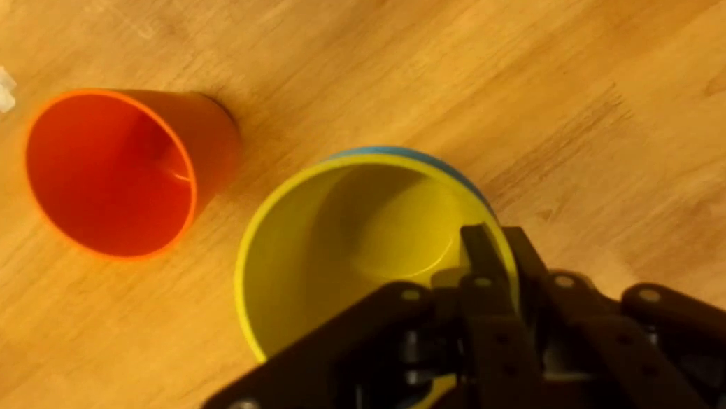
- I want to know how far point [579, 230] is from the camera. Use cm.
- Approximately 29.5 centimeters.
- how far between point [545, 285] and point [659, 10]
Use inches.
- Approximately 8.0 inches.
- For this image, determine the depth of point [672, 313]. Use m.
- Approximately 0.109 meters.
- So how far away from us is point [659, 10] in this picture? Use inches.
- Approximately 9.8 inches.
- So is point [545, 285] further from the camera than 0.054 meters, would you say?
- Yes.
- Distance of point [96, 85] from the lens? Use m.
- Approximately 0.307 meters.
